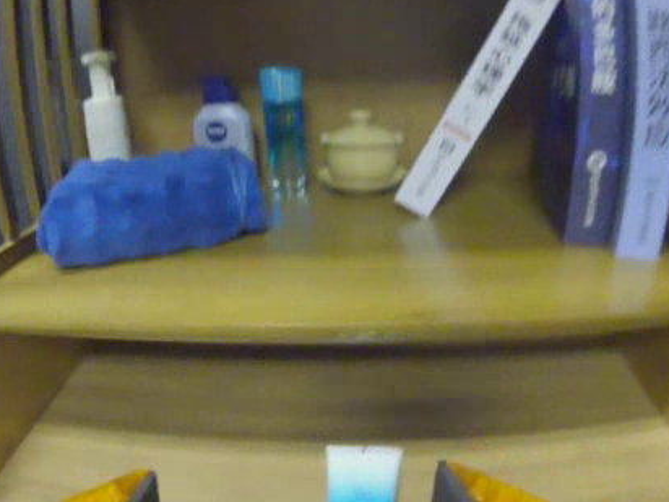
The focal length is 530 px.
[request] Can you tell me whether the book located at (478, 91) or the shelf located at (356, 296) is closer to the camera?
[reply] The shelf is nearer the lens.
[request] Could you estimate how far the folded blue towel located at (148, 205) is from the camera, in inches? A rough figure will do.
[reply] I'd estimate 14 in.
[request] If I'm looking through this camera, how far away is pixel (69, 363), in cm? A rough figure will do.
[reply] Its depth is about 39 cm.
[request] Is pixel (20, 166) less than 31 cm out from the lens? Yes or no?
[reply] No.
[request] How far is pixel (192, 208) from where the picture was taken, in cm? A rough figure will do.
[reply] It's roughly 37 cm from the lens.
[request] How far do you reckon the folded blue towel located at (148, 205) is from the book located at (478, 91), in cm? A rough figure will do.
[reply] It comes to 27 cm.
